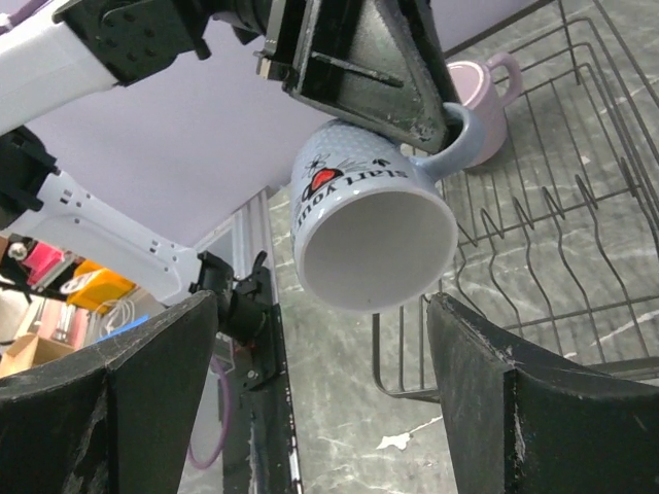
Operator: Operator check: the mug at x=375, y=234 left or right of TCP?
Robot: right
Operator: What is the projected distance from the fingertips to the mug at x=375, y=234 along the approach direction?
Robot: roughly 5.4 cm
